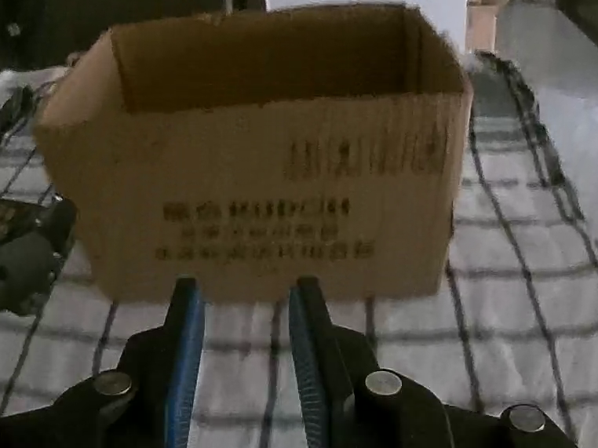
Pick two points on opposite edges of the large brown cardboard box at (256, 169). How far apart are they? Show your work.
Real span ~ 20.1 cm
Edge pixels: (249, 12), (262, 300)
Apparent span = sqrt((262 - 249)**2 + (300 - 12)**2) = 288 px
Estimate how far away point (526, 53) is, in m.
2.186
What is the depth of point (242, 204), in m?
0.256
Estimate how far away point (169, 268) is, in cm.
29.5
